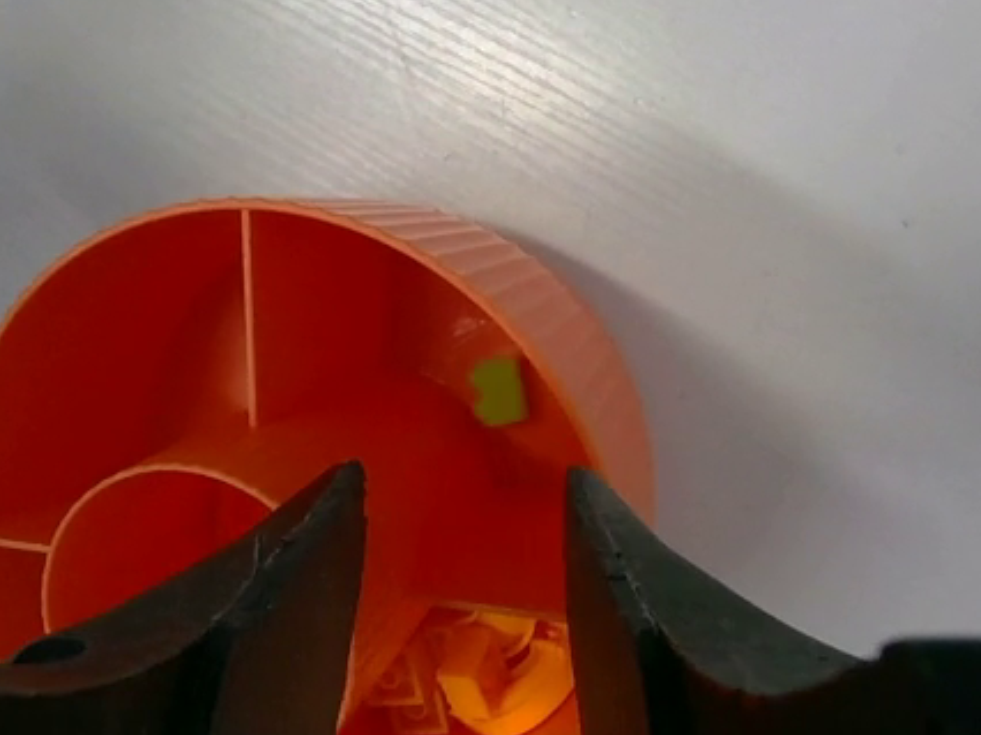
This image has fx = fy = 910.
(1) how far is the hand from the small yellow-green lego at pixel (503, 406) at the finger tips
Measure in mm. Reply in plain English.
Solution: Distance from the fingertips to the small yellow-green lego at pixel (503, 406): 77 millimeters.
